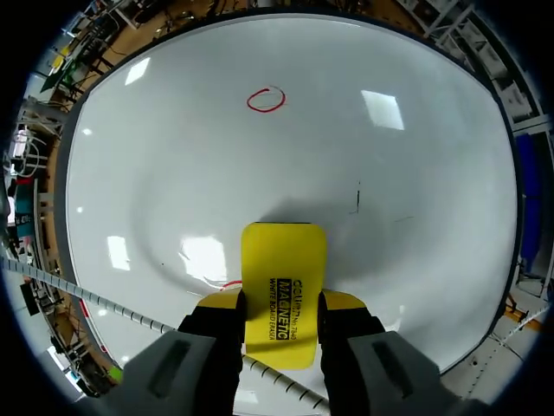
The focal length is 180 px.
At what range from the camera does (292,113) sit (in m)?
0.133

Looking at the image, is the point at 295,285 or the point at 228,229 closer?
the point at 295,285

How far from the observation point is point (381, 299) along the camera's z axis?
13.5cm

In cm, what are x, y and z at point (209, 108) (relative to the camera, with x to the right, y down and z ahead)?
(-6.5, -9.2, 13.5)

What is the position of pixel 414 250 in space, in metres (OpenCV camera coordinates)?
(0.122, 0.035, 0.133)

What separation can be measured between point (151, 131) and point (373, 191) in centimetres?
21.7

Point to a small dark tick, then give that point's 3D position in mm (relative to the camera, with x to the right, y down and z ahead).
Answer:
(358, 199), at (60, -10, 133)

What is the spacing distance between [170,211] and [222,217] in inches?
2.05

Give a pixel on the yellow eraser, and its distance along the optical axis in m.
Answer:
[284, 261], 0.093 m

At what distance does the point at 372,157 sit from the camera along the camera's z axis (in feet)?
0.432

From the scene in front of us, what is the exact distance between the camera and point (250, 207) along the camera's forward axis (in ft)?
0.447

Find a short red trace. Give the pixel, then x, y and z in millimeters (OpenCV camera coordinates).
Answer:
[227, 284], at (-45, 60, 139)

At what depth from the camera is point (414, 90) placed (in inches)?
4.97

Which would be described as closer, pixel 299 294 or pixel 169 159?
pixel 299 294

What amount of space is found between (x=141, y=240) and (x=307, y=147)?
177 millimetres

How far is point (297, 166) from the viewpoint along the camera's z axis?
0.134 meters

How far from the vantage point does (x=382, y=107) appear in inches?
5.10

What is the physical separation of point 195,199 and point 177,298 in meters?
0.099

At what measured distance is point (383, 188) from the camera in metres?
0.132

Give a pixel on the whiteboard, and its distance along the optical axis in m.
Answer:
(156, 173), 0.138 m
